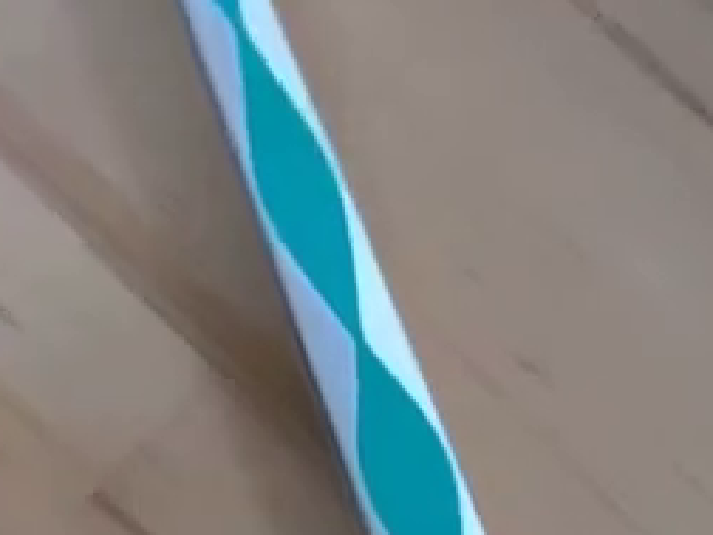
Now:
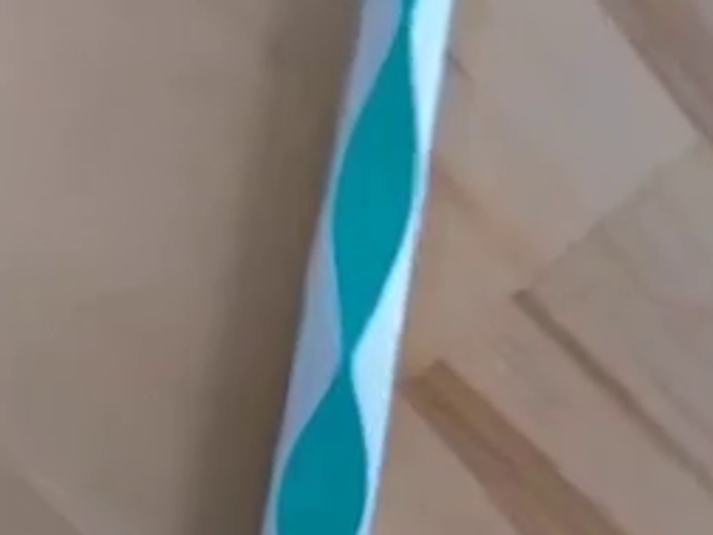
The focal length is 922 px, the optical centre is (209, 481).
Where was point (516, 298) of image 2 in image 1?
[76, 494]
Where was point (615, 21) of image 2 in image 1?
[106, 273]
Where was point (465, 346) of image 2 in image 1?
[45, 533]
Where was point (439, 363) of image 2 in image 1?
out of view
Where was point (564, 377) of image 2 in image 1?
out of view
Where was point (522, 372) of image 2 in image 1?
out of view
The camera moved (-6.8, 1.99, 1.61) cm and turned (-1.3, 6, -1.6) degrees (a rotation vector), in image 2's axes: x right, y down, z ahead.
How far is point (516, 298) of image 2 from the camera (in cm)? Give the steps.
Match in image 1: (76, 494)
Lens distortion: small
With the camera's turn undone = (76, 494) rotated by (1.3, -6, 1.6) degrees = (-24, 468)
Shift in x = -24 - 516 = -540 px
Pixels from centre = -24 - 209 = -233 px
Depth = (focal length * move right - pixels from centre * move ahead) / shift = (922 * (-6.8) - (-233) * 1.61) / (-540) = (-6269.6 - (-375.13)) / (-540) = -5894.47 / (-540) = 10.9 cm
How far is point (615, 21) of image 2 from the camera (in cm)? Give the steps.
Match in image 1: (106, 273)
Lens distortion: small
With the camera's turn undone = (106, 273) rotated by (1.3, -6, 1.6) degrees = (12, 243)
Shift in x = 12 - 615 = -603 px
Pixels from centre = 12 - 209 = -197 px
Depth = (focal length * move right - pixels from centre * move ahead) / shift = (922 * (-6.8) - (-197) * 1.61) / (-603) = (-6269.6 - (-317.17)) / (-603) = -5952.43 / (-603) = 9.9 cm
